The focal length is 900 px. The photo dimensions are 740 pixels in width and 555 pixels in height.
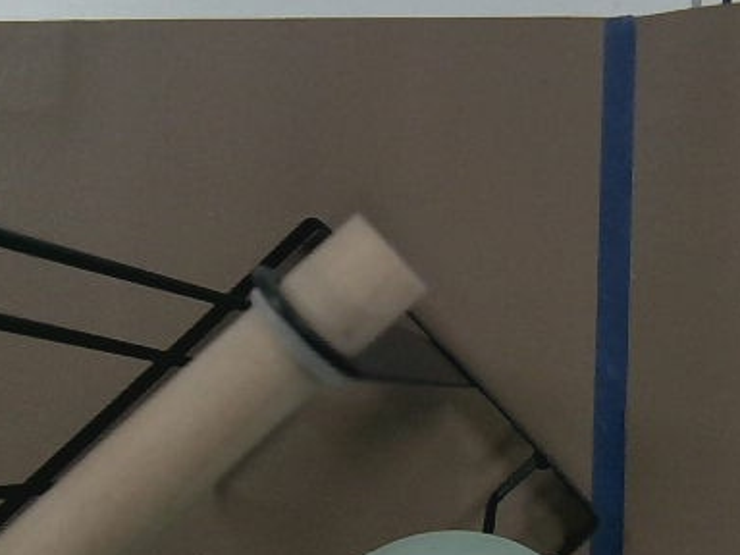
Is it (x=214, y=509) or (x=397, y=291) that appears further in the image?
(x=214, y=509)

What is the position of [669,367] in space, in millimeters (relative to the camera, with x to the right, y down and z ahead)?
(95, 28, 279)

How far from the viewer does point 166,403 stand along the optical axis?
0.116m

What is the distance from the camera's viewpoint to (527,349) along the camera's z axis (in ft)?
0.945

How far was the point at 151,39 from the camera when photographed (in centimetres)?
32.8

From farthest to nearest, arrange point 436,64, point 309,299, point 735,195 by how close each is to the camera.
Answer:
point 436,64, point 735,195, point 309,299

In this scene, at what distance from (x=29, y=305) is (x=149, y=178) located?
6.2 cm

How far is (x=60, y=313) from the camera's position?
0.320m

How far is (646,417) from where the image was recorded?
0.278 m

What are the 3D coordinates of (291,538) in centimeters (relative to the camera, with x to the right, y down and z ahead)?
(-2.6, 8.6, 29.2)

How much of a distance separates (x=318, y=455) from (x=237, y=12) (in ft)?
0.780

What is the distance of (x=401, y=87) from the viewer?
309mm

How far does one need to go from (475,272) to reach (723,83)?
100mm

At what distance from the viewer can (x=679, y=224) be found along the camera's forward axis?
285mm

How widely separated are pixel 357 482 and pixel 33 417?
11.7 centimetres

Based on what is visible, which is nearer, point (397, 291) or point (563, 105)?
point (397, 291)

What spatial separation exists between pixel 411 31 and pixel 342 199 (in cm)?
6.2

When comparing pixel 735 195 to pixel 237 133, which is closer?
pixel 735 195

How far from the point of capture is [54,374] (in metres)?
0.317

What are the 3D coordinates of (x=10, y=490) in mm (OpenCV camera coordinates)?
(-125, 74, 314)

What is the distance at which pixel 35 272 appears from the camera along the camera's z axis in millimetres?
324

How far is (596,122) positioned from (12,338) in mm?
215

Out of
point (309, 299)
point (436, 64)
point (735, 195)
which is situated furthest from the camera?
point (436, 64)
